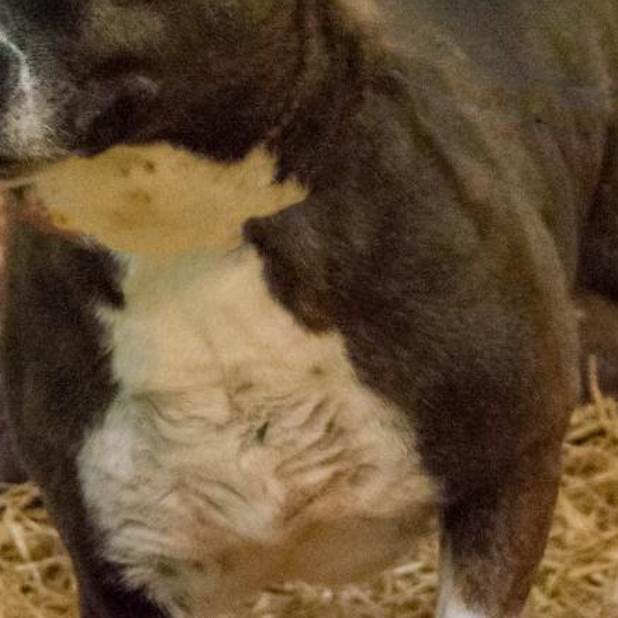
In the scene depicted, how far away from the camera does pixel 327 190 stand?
96.1 inches

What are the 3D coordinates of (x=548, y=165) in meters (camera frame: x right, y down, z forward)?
(0.32, -0.19, 2.87)

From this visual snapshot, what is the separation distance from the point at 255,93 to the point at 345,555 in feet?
2.00

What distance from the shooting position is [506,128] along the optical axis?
9.15ft

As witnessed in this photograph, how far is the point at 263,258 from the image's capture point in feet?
7.92

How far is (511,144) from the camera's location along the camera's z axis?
2.77 metres

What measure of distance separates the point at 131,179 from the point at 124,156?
0.10 feet

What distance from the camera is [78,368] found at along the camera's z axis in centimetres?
246

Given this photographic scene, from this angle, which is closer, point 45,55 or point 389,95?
point 45,55

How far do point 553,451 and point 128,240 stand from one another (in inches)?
24.2

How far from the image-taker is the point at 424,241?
2.49 m

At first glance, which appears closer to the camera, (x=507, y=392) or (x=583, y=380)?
(x=507, y=392)

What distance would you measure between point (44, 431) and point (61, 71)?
21.0 inches

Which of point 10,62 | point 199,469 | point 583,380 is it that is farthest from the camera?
point 583,380

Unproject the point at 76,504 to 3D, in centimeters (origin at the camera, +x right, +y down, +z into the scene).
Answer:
(-27, 23, 251)

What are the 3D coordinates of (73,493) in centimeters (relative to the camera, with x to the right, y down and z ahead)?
(-27, 21, 250)

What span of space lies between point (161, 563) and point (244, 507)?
143 millimetres

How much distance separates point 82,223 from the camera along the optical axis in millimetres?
2392

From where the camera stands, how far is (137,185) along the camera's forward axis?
234 centimetres

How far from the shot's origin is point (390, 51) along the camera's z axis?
257 centimetres

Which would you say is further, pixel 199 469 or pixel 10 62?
pixel 199 469

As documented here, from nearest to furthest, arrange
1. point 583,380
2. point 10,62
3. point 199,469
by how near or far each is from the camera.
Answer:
point 10,62, point 199,469, point 583,380

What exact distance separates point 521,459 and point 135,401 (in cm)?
47
